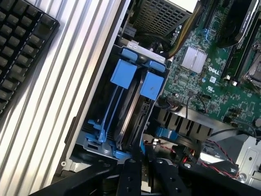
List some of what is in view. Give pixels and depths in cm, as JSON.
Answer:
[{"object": "bare blue plastic caddy", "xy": [110, 110], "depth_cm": 20.8}, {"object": "blue plastic bracket", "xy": [151, 86], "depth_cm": 17.6}, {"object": "green motherboard", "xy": [204, 78], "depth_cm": 33.4}]

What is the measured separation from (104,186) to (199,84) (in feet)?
0.984

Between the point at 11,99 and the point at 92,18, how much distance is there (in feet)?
0.685

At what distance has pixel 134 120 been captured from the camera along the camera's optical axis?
0.605 ft

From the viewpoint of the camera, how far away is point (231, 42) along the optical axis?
0.902 ft

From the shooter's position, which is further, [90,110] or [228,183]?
[90,110]

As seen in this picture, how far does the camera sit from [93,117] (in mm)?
213

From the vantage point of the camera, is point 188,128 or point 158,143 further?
point 188,128

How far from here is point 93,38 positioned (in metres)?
0.313

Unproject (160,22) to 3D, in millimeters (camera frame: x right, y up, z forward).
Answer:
(39, 102, 211)

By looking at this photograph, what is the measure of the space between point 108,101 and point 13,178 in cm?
27.9

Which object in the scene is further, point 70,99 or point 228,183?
point 70,99

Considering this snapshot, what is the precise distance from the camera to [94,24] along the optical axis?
0.311 metres

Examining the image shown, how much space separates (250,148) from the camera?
271 millimetres

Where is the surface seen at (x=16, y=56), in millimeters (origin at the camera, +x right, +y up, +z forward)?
(-188, 71, 263)

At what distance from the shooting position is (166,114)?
0.825 ft

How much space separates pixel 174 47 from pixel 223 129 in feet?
0.781

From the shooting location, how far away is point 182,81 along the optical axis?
327mm
